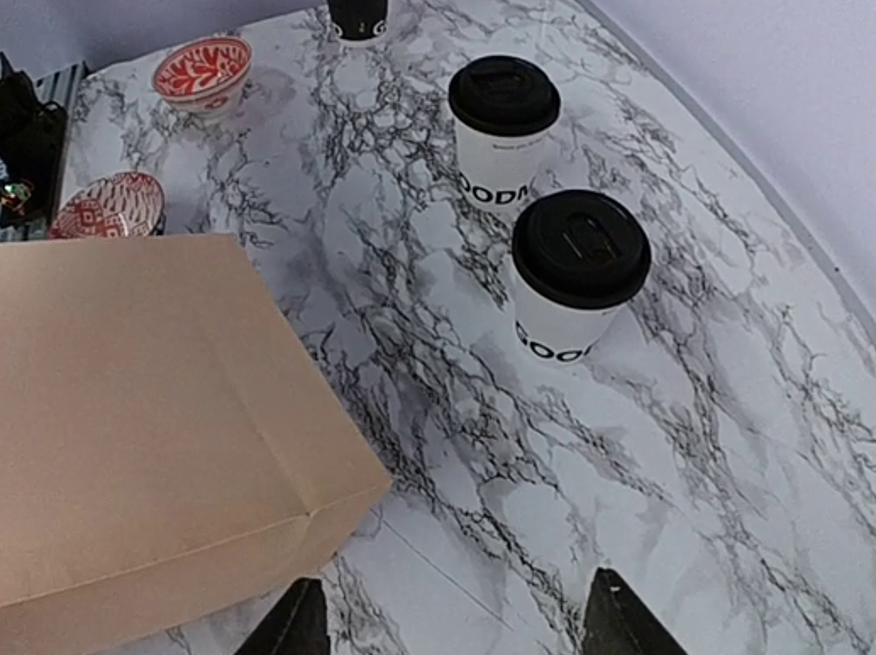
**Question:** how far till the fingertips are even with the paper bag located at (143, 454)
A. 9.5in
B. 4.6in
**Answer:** B.

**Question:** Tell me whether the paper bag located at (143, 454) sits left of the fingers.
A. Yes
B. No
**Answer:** A.

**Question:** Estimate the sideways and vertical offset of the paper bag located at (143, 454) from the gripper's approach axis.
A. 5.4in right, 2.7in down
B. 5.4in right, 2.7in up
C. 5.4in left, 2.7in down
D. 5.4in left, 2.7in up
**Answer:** C.

